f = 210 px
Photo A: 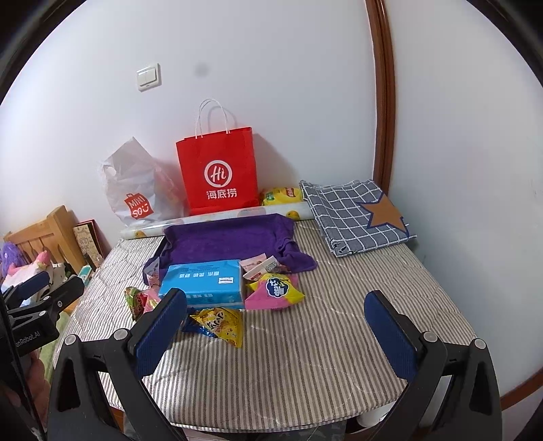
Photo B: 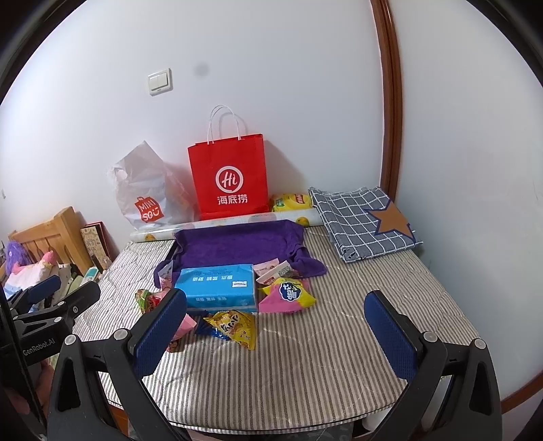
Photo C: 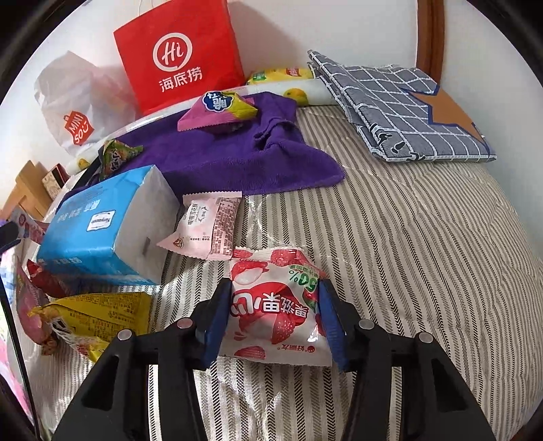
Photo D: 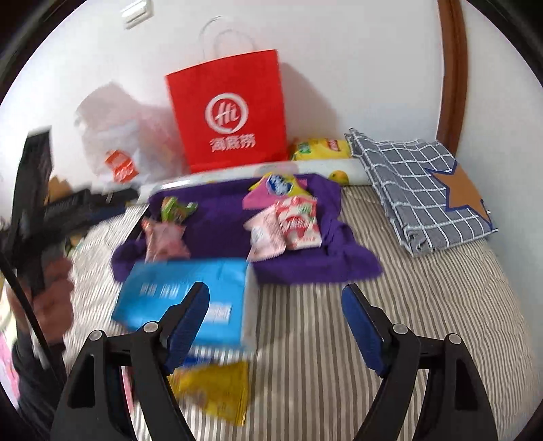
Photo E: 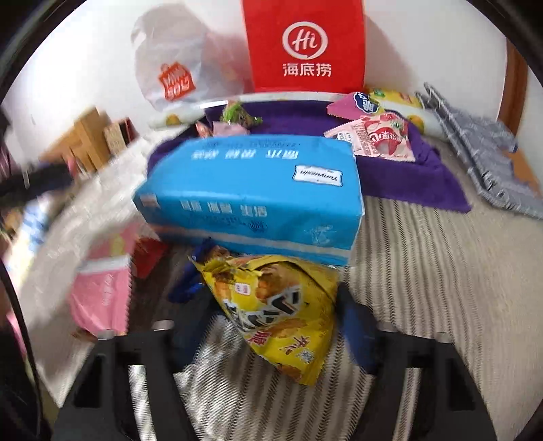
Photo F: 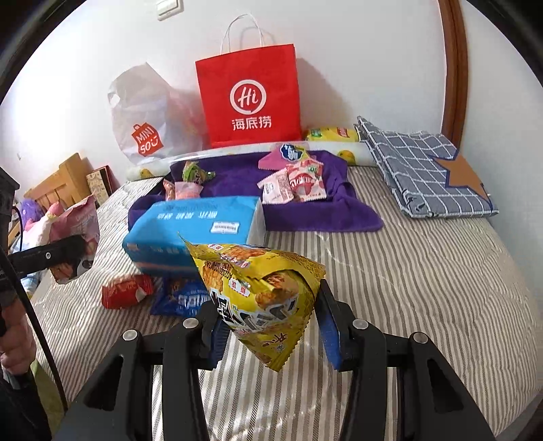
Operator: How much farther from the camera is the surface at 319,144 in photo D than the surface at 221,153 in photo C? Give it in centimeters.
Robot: 21.4 centimetres
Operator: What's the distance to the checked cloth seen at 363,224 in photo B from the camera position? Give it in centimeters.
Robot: ~56.6 centimetres
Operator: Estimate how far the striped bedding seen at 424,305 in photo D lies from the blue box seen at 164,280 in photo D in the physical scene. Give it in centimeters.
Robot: ~29.8 centimetres
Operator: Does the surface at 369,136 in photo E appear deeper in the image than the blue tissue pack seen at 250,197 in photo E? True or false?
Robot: true
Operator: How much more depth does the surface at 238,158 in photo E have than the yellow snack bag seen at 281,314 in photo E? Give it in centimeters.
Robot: ~4.9 centimetres
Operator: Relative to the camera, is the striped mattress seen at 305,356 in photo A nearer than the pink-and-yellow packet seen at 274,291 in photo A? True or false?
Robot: true
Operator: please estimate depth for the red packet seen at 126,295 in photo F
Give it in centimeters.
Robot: ~17.7 centimetres
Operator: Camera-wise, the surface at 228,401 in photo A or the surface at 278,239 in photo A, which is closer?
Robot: the surface at 228,401 in photo A
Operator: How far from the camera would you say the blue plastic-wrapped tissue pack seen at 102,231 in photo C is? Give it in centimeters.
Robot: ~10.0 centimetres
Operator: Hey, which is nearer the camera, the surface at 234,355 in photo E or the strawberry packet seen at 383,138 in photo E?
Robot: the surface at 234,355 in photo E
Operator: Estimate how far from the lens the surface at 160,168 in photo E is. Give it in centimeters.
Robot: ~14.0 centimetres
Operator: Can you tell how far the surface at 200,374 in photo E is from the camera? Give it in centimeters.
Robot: ~9.6 centimetres
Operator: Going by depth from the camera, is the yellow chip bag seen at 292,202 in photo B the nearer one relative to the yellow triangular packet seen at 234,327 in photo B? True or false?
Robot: false
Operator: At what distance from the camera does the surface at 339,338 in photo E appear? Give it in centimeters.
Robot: ~10.6 centimetres
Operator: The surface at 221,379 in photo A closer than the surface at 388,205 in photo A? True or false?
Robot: true
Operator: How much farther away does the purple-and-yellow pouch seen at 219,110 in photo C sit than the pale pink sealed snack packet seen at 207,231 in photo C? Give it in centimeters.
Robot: ~8.1 centimetres
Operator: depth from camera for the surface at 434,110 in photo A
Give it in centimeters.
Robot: ~37.0 centimetres
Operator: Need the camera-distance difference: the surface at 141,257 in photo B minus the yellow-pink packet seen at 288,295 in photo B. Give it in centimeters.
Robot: ~20.3 centimetres
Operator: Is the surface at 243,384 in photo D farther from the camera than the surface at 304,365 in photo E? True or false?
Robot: true
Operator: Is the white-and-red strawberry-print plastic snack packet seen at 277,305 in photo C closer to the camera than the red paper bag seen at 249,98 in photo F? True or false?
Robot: true
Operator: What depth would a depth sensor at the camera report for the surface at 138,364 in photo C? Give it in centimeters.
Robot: ~5.5 centimetres
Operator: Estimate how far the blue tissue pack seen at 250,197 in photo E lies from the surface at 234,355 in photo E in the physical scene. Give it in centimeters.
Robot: ~9.1 centimetres
